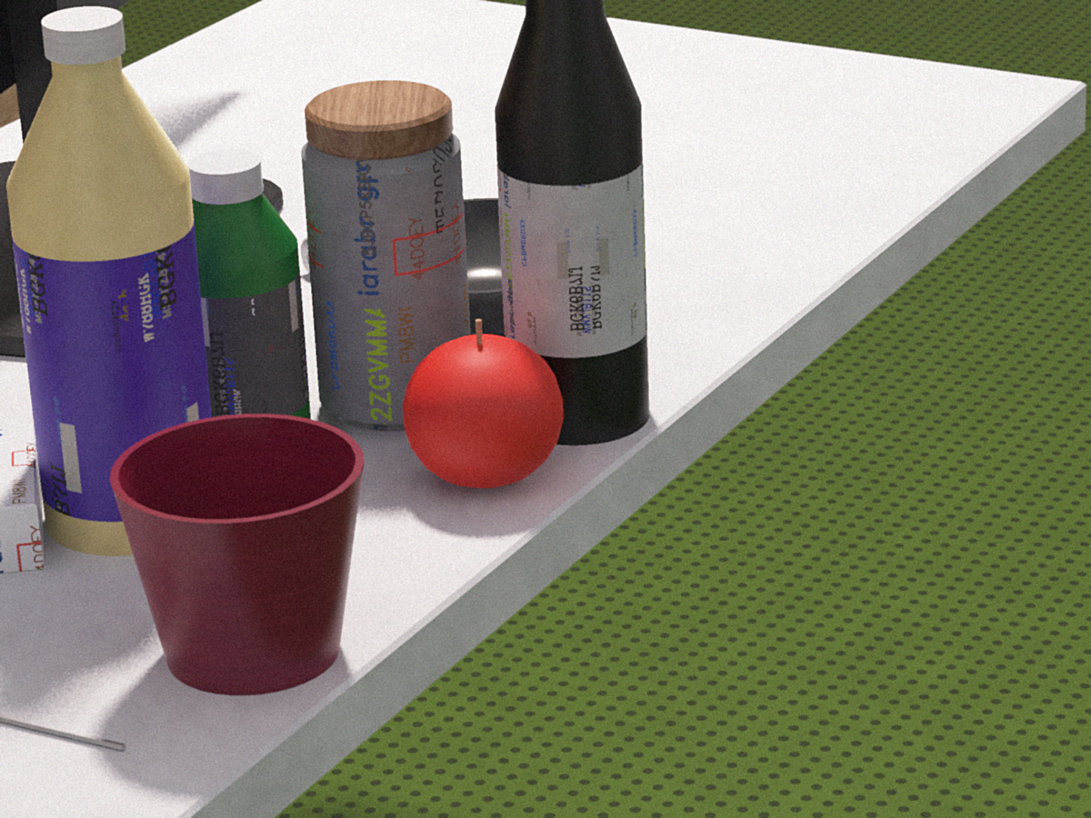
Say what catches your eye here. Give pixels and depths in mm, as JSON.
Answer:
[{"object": "bottle", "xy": [247, 290], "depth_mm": 1290}]

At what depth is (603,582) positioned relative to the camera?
100.69 inches

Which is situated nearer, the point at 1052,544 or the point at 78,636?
the point at 78,636

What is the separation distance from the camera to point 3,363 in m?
1.421

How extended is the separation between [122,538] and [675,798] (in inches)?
42.13

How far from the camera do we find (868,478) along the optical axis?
2.713 m

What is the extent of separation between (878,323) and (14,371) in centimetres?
170.1

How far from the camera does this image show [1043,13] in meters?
3.876

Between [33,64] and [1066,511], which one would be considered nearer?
[33,64]

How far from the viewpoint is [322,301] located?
1.323 meters

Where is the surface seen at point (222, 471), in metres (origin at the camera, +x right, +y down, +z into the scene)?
(-0.120, 0.023, 1.177)

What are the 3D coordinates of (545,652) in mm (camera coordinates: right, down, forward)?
(0, 188, 2455)

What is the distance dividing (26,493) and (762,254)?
0.424 metres

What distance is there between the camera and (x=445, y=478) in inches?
50.12

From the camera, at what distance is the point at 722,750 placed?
2.310 meters

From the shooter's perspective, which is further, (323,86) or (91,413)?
(323,86)

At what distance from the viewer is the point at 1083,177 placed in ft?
11.005

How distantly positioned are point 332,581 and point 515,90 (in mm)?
244
